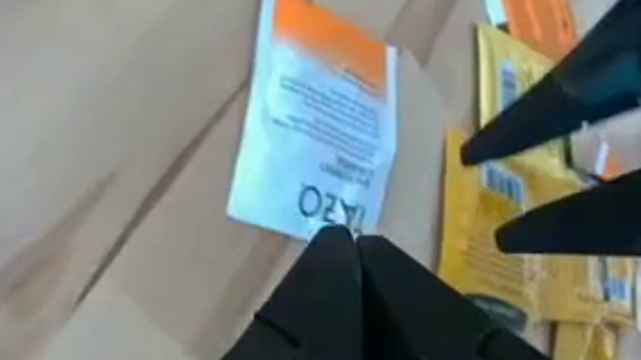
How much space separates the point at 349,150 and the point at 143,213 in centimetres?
8.7

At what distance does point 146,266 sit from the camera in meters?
0.193

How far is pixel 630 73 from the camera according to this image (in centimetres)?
19.7

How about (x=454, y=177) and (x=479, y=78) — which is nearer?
(x=454, y=177)

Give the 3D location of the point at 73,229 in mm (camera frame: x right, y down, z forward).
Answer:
(-61, 12, 180)

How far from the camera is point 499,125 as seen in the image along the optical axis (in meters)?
0.216

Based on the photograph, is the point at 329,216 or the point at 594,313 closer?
the point at 329,216

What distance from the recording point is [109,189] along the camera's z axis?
0.189 m

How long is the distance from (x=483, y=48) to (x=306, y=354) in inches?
11.16

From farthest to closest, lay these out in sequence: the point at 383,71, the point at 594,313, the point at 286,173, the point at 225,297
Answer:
the point at 594,313
the point at 383,71
the point at 286,173
the point at 225,297

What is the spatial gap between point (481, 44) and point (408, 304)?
0.268 m

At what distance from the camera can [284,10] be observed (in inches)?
9.65

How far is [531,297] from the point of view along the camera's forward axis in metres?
0.321

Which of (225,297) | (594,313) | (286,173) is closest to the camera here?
(225,297)

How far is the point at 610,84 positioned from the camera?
0.199 meters

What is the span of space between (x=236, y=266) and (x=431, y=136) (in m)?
0.115

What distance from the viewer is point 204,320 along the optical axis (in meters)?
0.204

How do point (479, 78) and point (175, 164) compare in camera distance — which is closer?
point (175, 164)

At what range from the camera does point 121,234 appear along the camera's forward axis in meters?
0.189

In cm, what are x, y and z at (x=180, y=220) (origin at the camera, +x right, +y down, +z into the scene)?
(-3.9, 1.1, 20.3)

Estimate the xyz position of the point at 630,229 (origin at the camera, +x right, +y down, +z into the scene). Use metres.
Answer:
(0.089, 0.014, 0.215)
